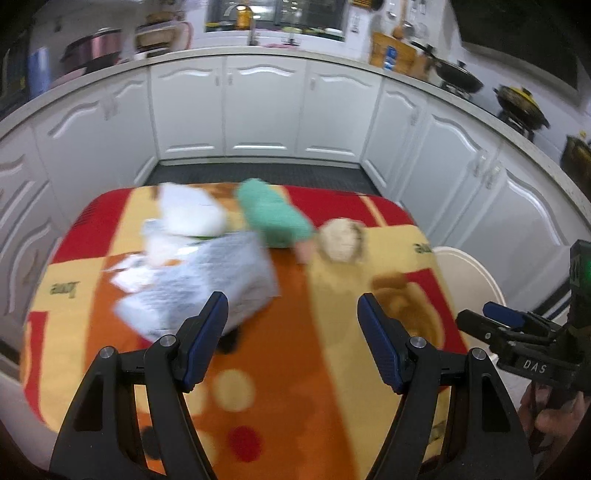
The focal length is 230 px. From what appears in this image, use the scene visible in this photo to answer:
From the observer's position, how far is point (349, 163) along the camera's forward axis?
59.85 inches

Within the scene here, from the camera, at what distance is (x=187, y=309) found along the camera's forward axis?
5.83 inches

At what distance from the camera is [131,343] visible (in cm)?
16.3

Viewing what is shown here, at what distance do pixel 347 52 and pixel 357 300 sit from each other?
194.2 cm

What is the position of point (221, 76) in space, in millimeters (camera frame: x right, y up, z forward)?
(-396, 912, 971)

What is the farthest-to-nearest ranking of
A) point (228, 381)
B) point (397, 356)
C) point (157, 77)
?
point (157, 77), point (228, 381), point (397, 356)

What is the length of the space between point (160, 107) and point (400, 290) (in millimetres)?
1479

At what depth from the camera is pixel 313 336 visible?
7.90 inches

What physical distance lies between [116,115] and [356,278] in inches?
44.76

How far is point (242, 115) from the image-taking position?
117.7 centimetres

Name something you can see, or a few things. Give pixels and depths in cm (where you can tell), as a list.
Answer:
- tan ball (342, 240): 24.4 cm
- counter (496, 123)
- silver printed packet (207, 277): 16.3 cm

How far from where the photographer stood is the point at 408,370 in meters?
0.063

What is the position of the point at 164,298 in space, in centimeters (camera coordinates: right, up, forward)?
(-9.3, -4.1, 14.1)

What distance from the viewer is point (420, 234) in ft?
1.077

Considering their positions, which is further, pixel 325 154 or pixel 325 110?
pixel 325 154

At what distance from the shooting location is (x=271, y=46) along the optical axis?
0.924 m

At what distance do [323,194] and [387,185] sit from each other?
3.306 feet

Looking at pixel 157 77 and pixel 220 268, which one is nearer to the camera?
pixel 220 268
